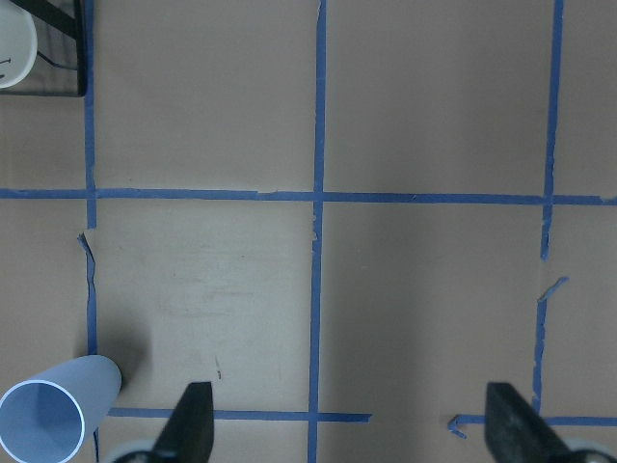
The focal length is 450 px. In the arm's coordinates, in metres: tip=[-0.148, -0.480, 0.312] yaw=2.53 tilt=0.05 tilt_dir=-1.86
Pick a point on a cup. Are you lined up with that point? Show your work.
Cup: pixel (50, 412)
Going straight down, the gripper lands at: (327, 269)
Error right in the image ≈ -0.275 m
Error up in the image ≈ -0.133 m
Image right, in the arm's axes = (cos(yaw), sin(yaw)) = (cos(2.53), sin(2.53)) = (-0.819, 0.574)
Image up, in the arm's axes = (-sin(yaw), cos(yaw)) = (-0.574, -0.819)
Move = error right × image right + error up × image up = -0.275 × (-0.819, 0.574) + (-0.133) × (-0.574, -0.819) = (0.302, -0.049) m
Goal = tip + move = (-0.148, -0.480) + (0.302, -0.049) = (0.154, -0.529) m
Length of the move = √(0.302² + (-0.049)²) = 0.306 m
Lined up (within 0.02 m)? 0.306 ≥ 0.02, so no
